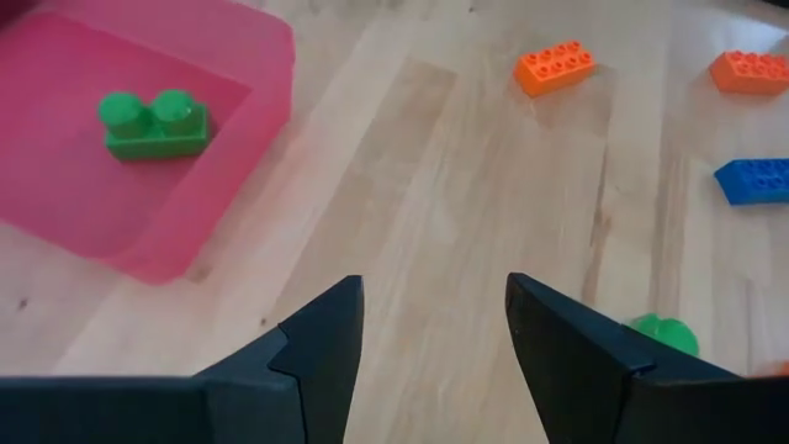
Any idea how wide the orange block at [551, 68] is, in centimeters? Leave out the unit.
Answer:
3.6
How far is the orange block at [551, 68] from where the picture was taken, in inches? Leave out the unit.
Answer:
13.6
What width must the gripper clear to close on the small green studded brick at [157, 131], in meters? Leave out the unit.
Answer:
0.040
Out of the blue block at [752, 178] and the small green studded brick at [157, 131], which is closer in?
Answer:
small green studded brick
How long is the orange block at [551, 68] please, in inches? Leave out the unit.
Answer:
2.7
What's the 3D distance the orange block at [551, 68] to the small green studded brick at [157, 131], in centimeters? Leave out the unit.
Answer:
31.5
